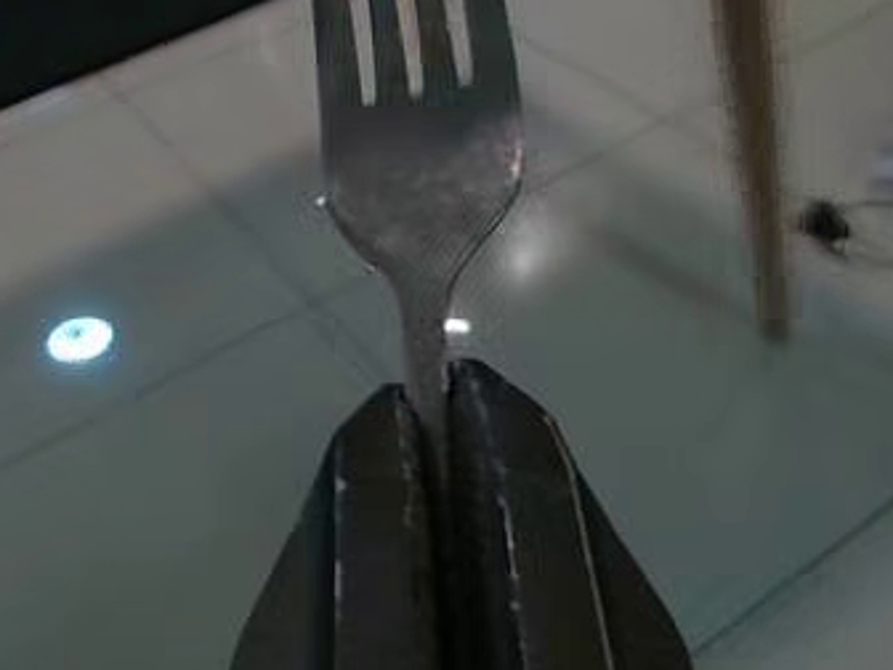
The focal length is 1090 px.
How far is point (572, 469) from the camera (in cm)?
8.6
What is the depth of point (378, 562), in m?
0.076
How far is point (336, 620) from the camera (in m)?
0.072
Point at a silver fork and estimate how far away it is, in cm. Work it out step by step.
Position in the image: (421, 168)
Endpoints: (323, 126), (519, 114)
Size in pixels = √((519 − 323)² + (126 − 114)²) = 196 px
Real size ≈ 2.4 cm
Distance = focal length × real size ÷ size in pixels = 1090 × 2.4 ÷ 196 = 13.3 cm
